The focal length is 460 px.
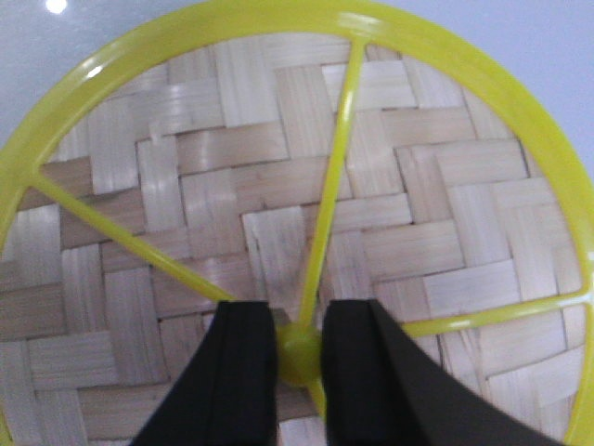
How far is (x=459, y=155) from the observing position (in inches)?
5.59

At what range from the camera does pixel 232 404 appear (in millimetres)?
79

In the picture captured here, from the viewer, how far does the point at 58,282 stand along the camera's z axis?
0.438ft

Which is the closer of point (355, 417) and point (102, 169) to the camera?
point (355, 417)

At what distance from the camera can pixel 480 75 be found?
0.148 meters

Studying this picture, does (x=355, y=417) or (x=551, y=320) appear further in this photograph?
(x=551, y=320)

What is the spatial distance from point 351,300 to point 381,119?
0.058m

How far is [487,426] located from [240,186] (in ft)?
0.284

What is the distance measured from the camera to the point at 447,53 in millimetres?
147

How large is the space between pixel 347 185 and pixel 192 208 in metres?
0.045

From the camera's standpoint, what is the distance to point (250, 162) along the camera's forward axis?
13.3 centimetres

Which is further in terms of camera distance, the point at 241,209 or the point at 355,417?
the point at 241,209

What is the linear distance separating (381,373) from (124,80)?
4.38 inches

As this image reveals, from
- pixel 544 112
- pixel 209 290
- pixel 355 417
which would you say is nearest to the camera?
pixel 355 417

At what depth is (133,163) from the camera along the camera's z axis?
0.135 m

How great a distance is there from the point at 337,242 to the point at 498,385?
2.64 inches

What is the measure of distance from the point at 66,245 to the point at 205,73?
0.213 ft

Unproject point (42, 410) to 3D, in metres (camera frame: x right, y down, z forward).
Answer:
(-0.074, 0.058, 0.135)

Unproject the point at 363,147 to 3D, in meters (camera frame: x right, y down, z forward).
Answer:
(0.021, -0.019, 0.137)

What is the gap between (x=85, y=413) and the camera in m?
0.133

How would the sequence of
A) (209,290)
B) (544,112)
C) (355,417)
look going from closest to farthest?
1. (355,417)
2. (209,290)
3. (544,112)

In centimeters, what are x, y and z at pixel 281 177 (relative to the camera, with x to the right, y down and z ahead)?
(-0.4, -1.0, 13.3)

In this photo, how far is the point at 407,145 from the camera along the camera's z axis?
140 mm
